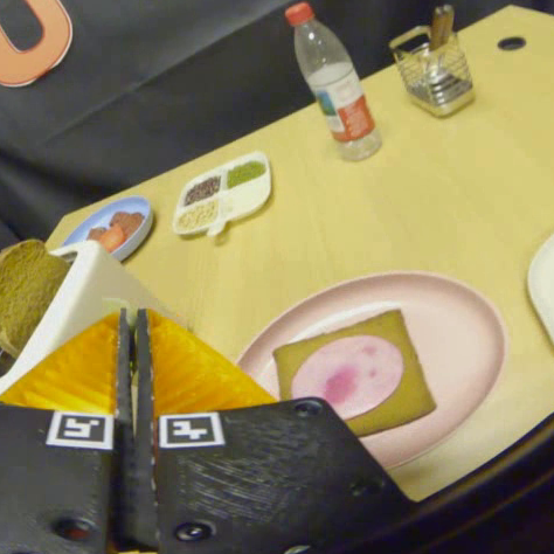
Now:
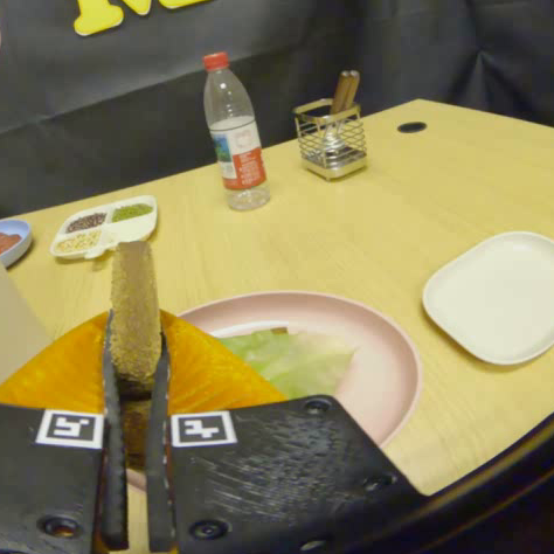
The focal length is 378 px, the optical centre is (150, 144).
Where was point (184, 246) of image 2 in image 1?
[302, 209]
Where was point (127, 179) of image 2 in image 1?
[236, 129]
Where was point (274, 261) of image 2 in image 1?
[391, 224]
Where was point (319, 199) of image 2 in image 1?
[432, 142]
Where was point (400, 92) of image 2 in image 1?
out of view
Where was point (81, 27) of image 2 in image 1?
out of view
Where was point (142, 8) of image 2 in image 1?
out of view
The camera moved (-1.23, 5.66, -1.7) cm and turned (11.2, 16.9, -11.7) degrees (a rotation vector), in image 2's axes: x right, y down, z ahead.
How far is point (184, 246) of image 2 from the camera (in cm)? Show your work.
In image 1: (302, 209)
Lens distortion: too large to triangulate
Depth by eye ≈ 46.4 cm
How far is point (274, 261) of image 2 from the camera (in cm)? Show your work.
In image 1: (391, 224)
Lens distortion: too large to triangulate
Depth by eye ≈ 35.9 cm
